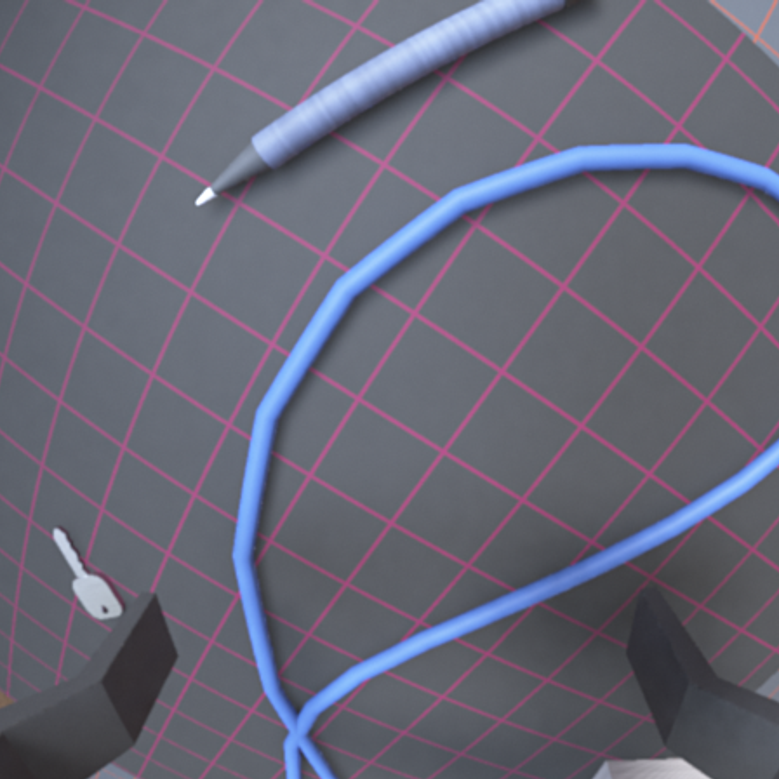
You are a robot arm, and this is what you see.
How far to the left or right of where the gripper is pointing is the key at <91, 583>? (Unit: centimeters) Left: 11.2 centimeters
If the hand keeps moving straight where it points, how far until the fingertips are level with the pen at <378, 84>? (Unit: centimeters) 3.5 centimeters
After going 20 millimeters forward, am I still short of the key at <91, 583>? Yes
